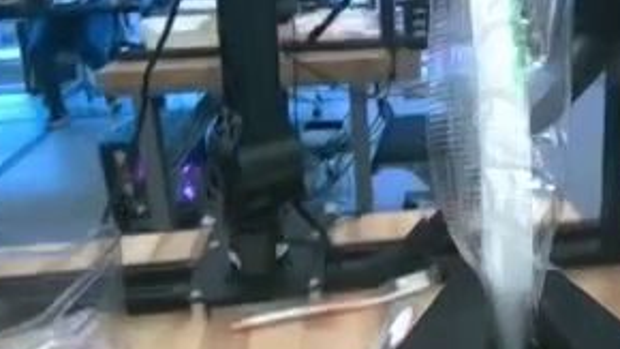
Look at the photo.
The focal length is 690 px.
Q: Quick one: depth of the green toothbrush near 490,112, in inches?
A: ~3.7 inches
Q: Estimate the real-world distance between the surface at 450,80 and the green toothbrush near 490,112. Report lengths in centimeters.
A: ~0.8 centimeters
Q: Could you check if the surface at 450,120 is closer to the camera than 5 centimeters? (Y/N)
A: N
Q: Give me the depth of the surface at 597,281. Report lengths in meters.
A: ~0.634 meters
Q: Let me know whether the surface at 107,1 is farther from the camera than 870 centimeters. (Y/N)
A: N
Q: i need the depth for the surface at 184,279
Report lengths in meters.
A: ~0.714 meters
